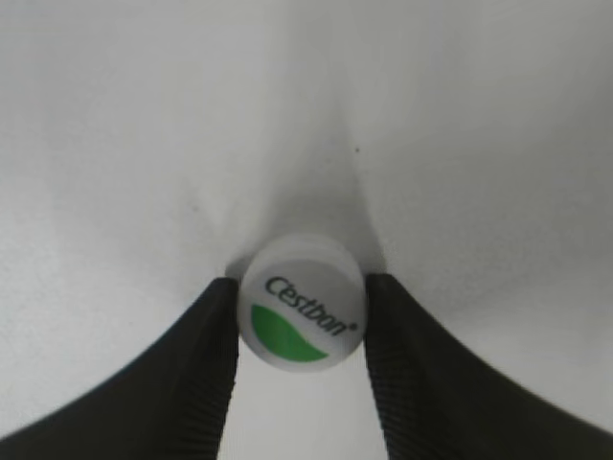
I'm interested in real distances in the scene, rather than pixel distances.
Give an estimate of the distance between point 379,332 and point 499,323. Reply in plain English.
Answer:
Around 4.7 centimeters.
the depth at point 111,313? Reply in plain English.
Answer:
13.8 centimeters from the camera.
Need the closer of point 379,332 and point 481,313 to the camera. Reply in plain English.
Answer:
Point 379,332.
